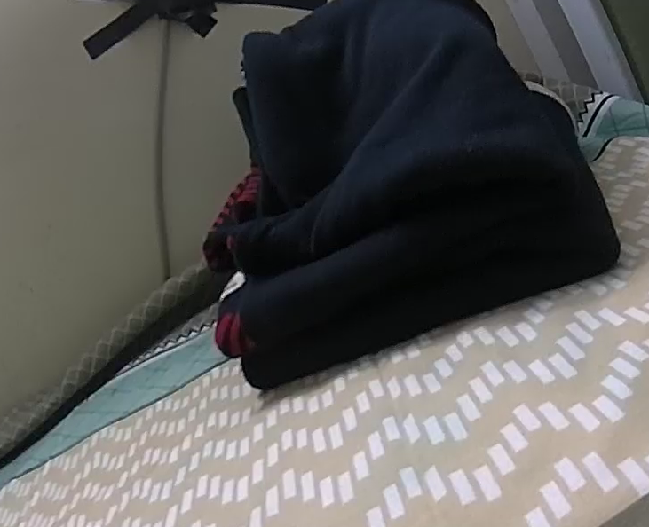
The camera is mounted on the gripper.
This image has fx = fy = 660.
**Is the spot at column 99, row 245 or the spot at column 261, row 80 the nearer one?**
The spot at column 261, row 80.

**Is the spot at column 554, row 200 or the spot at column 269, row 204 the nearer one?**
The spot at column 554, row 200.

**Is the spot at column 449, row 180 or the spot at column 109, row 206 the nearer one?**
The spot at column 449, row 180.

